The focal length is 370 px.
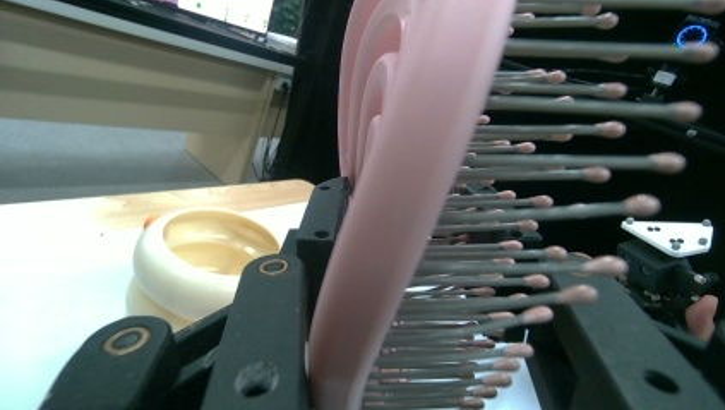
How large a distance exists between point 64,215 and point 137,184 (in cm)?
152.2

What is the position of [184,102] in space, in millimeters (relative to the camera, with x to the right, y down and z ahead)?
(-752, -435, 1563)

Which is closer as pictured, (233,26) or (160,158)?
(233,26)

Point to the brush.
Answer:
[403,170]

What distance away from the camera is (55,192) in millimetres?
1454

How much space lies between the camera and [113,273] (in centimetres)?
32.2

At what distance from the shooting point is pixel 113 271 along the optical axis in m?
0.323

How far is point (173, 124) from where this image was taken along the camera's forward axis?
62.17 inches

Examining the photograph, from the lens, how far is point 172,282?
0.702 feet

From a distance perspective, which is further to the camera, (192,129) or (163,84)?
(192,129)

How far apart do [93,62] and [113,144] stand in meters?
0.810

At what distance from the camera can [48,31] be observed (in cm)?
113.8

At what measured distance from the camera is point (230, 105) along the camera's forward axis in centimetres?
173.0

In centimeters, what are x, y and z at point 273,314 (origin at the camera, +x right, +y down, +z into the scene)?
(-1.5, 1.8, 6.3)

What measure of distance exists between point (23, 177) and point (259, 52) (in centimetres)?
108.0

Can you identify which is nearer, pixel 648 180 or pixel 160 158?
pixel 648 180

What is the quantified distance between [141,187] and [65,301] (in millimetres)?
1629

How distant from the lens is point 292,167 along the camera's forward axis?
5.205ft
